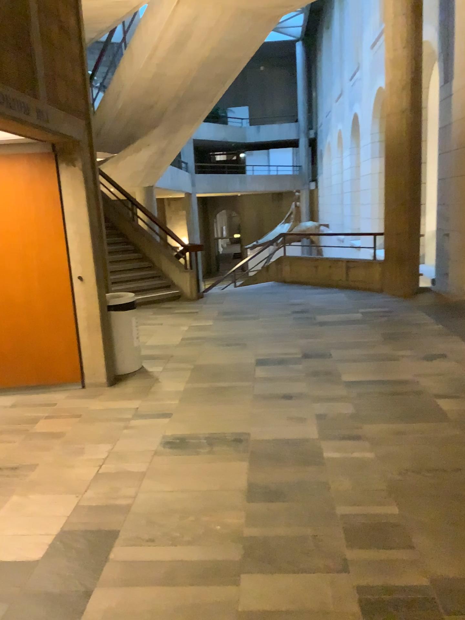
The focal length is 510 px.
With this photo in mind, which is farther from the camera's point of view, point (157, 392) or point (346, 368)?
point (346, 368)

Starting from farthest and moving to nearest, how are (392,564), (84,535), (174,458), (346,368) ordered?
(346,368) > (174,458) > (84,535) > (392,564)

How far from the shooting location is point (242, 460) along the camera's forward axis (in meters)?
3.07

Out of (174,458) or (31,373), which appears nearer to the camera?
(174,458)

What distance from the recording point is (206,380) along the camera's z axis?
452 cm

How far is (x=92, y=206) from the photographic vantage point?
430 centimetres

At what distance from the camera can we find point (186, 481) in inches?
113

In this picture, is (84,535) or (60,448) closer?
(84,535)

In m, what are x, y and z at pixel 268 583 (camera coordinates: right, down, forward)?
(0.15, 1.13, 2.07)

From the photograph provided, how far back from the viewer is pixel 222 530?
2428mm

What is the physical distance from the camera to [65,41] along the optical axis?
14.9 feet

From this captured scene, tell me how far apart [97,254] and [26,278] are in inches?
24.3

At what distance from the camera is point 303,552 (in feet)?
7.35

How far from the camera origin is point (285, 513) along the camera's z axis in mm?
2523

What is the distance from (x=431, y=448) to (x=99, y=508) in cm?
194

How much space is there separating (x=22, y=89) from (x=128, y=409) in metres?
2.47

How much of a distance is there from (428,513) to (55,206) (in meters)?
3.53

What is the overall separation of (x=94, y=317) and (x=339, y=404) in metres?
2.18

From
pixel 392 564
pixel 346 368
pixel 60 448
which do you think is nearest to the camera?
pixel 392 564

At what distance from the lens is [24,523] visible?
2.58m

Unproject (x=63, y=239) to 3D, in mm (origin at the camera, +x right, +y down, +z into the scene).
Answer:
(-1424, -536, 4344)

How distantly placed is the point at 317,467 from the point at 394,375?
173cm

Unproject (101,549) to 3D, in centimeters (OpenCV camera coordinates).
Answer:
(-59, 112, 234)
